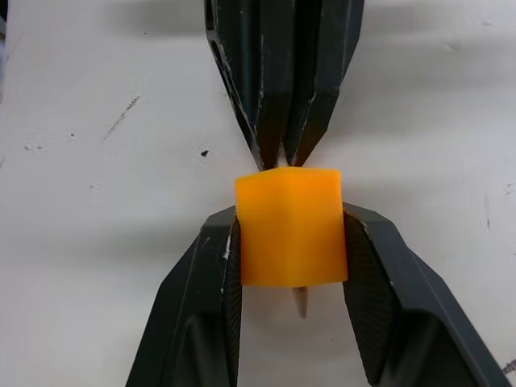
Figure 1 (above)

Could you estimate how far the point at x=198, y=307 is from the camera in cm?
Around 6 centimeters
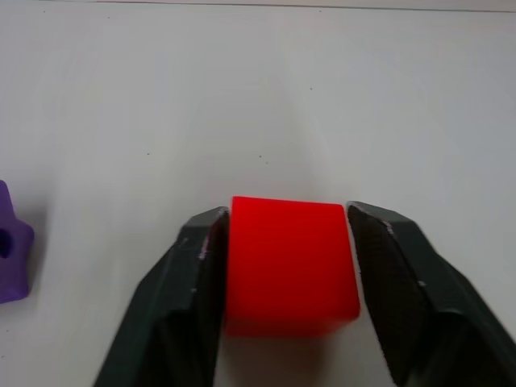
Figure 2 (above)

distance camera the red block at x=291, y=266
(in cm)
Around 8 centimeters
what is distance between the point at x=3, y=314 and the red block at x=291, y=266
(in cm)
Around 9 centimeters
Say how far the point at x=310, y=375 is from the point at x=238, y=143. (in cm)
Around 9 centimeters
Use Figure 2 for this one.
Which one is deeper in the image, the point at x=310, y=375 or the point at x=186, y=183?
The point at x=186, y=183
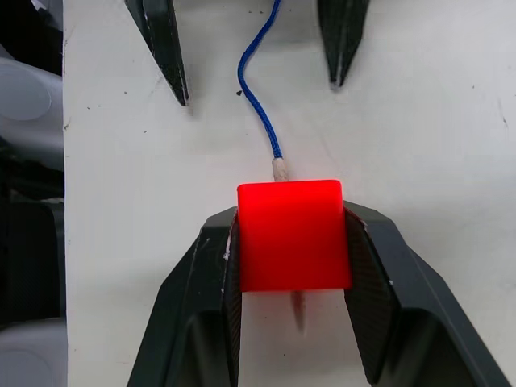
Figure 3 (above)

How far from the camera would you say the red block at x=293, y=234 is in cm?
Around 8 centimeters
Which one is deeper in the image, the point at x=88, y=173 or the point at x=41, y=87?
The point at x=41, y=87
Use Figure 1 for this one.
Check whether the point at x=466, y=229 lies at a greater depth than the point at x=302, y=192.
Yes
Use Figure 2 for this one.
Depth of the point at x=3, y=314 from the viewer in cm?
Around 9 centimeters
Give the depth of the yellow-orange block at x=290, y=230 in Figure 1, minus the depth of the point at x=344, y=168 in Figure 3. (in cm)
-3 centimeters
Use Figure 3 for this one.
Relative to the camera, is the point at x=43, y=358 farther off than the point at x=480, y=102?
Yes
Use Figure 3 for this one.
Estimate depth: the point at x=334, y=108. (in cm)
Around 12 centimeters
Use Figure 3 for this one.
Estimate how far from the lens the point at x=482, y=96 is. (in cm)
Around 12 centimeters
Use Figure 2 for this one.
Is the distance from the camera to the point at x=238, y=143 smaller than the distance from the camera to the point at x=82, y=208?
No
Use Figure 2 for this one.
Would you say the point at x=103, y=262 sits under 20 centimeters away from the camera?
Yes
